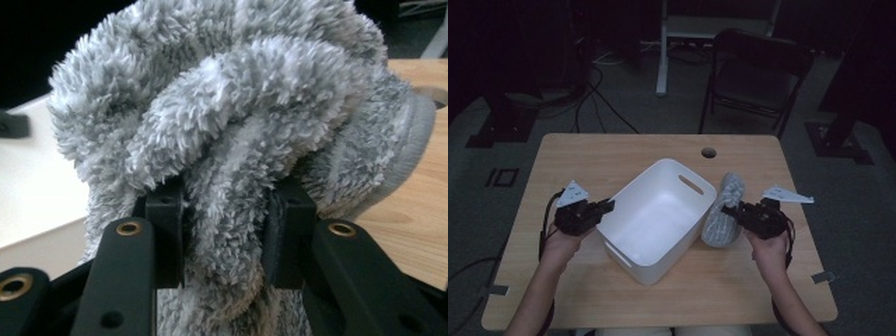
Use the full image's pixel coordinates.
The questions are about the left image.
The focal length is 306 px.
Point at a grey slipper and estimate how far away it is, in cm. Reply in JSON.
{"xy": [227, 119], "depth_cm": 7.6}
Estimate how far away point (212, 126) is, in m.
0.075
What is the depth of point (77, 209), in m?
0.304
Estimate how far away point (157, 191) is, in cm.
8.1
